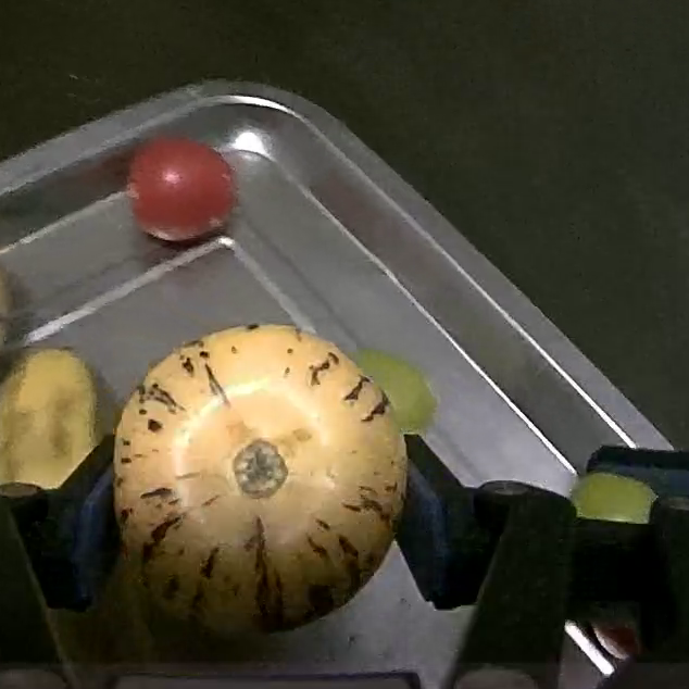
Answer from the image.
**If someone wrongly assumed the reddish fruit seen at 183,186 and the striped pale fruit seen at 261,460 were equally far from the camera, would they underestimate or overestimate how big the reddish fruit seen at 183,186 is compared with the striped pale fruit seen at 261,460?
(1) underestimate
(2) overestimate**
1

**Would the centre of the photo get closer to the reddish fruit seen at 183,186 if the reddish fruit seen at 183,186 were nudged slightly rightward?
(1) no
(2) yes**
2

